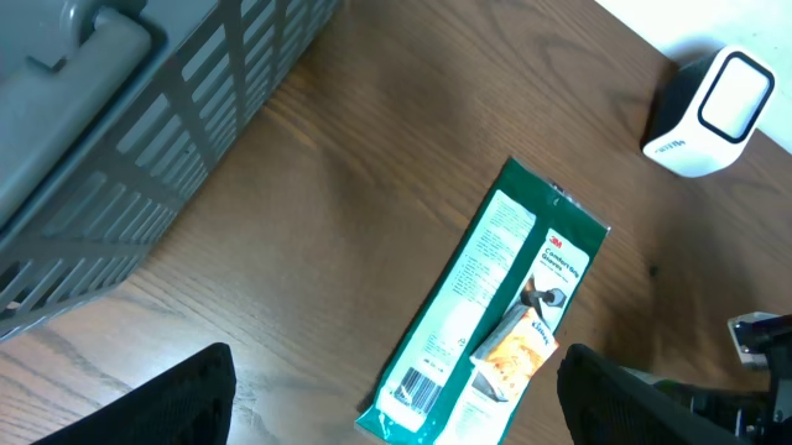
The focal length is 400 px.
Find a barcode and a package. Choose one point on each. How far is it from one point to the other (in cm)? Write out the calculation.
Barcode: pixel (416, 393), depth ≈ 36.0 cm
Package: pixel (517, 265), depth ≈ 40.5 cm
Difference across the image ≈ 15.2 cm
Depth difference = 40.5 - 36.0 = 4.5 cm
Distance = sqrt(difference across the image^2 + depth difference^2) = sqrt(15.2^2 + 4.5^2) = 15.9 cm
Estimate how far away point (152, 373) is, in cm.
31.8
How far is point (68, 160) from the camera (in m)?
0.117
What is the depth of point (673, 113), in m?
0.452
